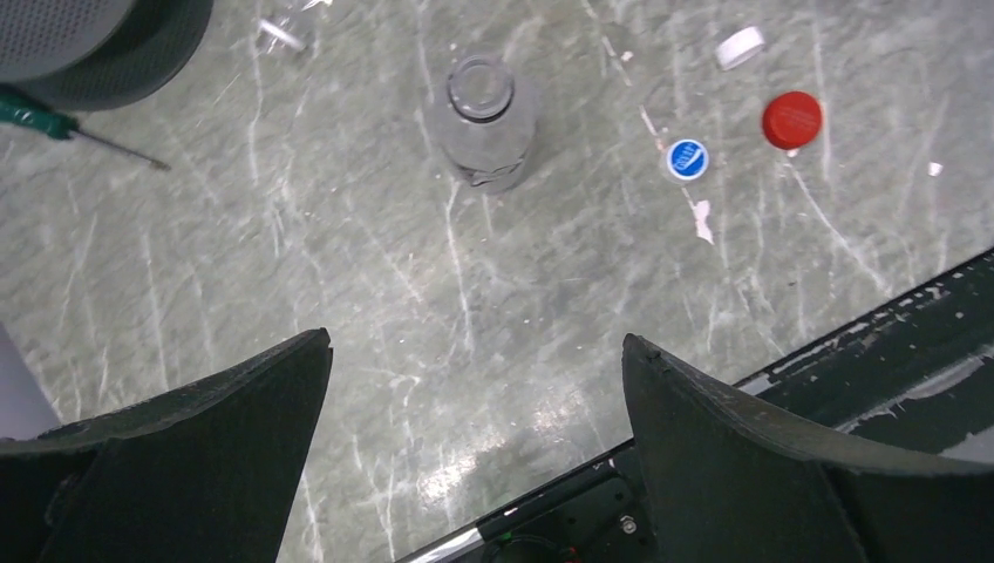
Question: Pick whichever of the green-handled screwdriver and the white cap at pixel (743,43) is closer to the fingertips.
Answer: The white cap.

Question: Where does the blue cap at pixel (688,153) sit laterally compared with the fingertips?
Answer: Right by 141 mm.

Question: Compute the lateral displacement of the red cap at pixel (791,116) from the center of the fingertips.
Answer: Right by 216 mm.

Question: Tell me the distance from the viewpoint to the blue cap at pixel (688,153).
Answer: 358 mm.

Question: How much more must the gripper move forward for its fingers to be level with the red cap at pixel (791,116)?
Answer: 242 mm.

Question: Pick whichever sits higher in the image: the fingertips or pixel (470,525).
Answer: The fingertips.

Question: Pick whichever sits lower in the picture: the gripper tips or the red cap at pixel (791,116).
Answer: The gripper tips.

